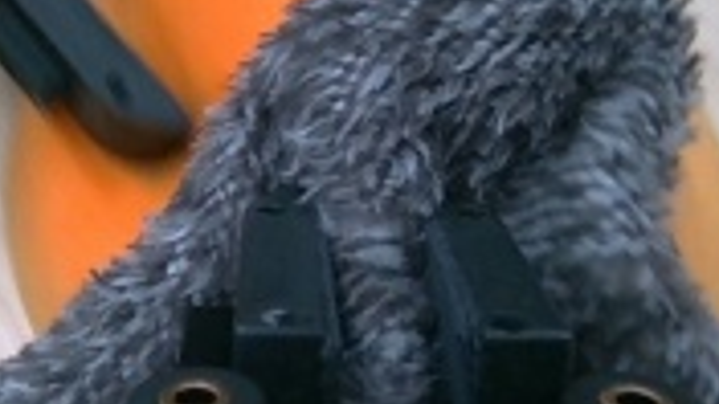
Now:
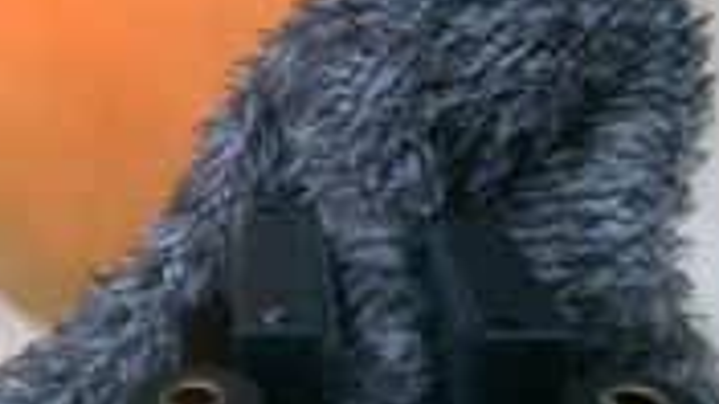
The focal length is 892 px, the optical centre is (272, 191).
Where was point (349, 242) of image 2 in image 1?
moved
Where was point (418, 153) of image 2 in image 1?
moved
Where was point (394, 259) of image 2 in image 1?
moved
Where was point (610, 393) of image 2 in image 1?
on the gripper
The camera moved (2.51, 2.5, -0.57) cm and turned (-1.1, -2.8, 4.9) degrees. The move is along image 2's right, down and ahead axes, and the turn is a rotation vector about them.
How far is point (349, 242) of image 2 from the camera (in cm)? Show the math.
Same point in image 1: it moved, so can't triangulate
Estimated depth ≈ 8.7 cm
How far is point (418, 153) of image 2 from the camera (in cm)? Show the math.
Same point in image 1: it moved, so can't triangulate
Estimated depth ≈ 8.6 cm
